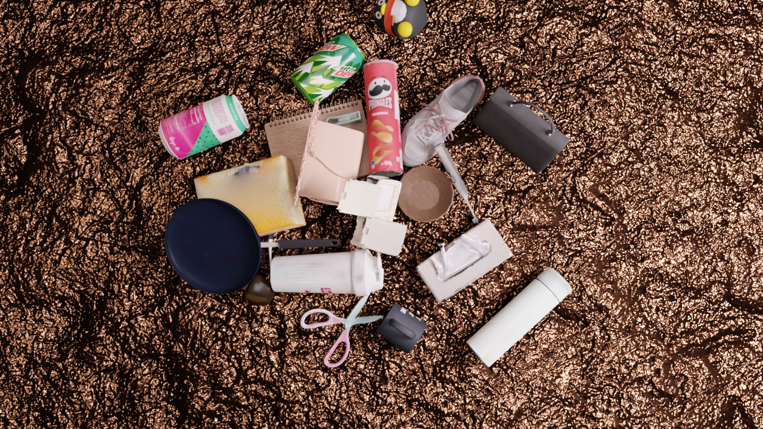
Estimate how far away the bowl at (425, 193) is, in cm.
113.1
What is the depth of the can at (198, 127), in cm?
113.0
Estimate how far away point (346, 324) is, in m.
1.119
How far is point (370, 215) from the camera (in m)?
0.980
